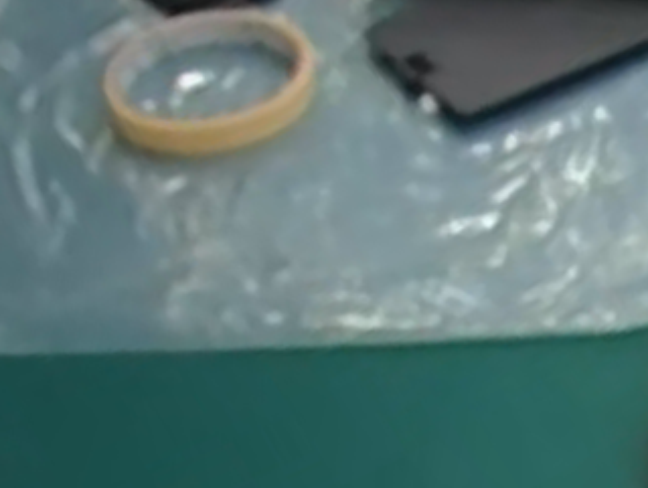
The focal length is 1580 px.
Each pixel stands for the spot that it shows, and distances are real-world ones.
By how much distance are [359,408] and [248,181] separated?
134 mm

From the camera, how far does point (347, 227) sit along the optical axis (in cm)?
55.9

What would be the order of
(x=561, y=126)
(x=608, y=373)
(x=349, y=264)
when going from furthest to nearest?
(x=561, y=126) → (x=349, y=264) → (x=608, y=373)

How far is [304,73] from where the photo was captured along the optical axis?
626mm

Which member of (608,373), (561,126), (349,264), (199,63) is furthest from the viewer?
(199,63)

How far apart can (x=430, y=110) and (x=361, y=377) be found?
5.89 inches

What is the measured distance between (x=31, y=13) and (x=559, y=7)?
256 millimetres

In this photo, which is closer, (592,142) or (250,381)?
(250,381)

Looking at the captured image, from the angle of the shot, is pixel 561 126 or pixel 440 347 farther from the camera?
pixel 561 126

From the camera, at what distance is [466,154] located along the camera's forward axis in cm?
59.3

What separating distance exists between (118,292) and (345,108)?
127 mm

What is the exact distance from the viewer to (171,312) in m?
0.54

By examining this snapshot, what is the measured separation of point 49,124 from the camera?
2.135 feet

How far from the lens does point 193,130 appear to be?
0.63 meters

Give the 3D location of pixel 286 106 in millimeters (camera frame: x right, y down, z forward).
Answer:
(-15, -54, 623)

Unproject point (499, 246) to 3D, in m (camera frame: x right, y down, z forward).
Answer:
(0.061, 0.001, 0.547)

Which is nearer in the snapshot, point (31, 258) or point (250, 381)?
point (250, 381)

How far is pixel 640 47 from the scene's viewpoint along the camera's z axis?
0.63 meters

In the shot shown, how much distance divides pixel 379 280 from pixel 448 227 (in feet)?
0.12

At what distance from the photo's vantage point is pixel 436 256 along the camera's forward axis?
0.55 meters

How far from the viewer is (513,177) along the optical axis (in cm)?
57.6

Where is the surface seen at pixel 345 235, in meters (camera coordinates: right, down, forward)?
(0.008, -0.003, 0.555)

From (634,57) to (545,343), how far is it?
16.8 centimetres
